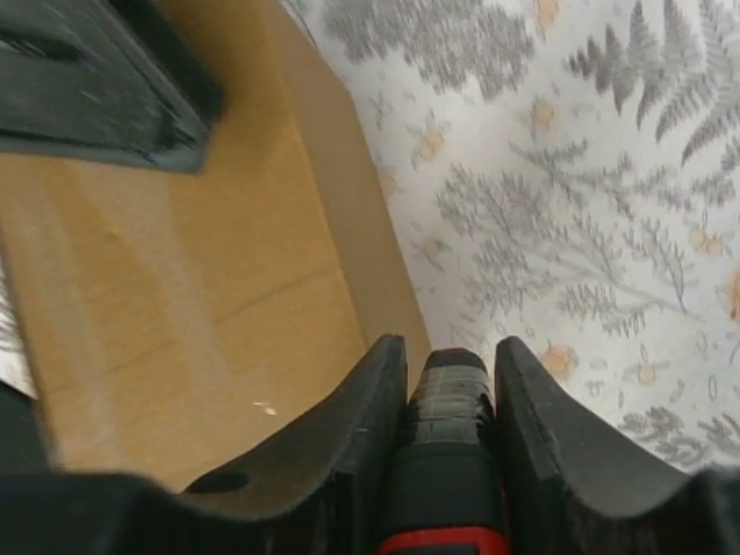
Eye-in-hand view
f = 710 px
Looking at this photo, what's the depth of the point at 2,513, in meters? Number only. 0.036
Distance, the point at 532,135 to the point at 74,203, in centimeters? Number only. 23.1
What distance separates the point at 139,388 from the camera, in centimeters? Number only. 24.1
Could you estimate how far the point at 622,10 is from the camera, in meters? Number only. 0.366
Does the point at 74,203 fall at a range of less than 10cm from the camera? No
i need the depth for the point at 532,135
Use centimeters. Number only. 37.4
